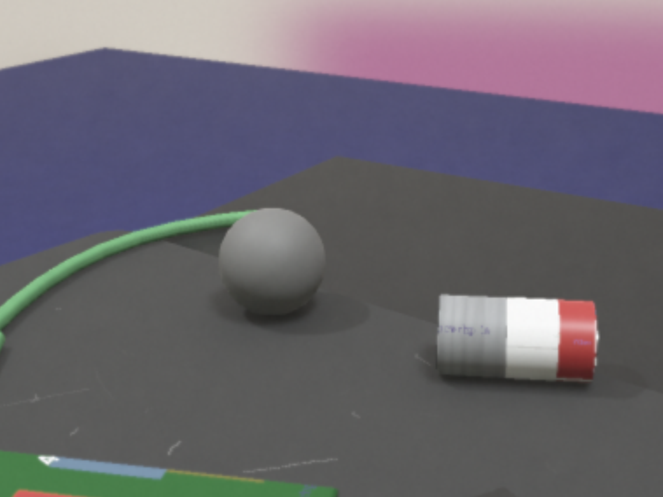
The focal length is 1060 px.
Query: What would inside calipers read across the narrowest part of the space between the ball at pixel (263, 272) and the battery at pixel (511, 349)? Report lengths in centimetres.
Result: 5.1 centimetres
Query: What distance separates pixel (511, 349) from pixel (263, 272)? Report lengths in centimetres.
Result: 9.4 centimetres
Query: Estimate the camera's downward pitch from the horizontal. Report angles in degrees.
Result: 21°
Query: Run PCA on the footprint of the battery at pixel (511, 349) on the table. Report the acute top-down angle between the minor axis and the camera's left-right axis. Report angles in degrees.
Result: 81°
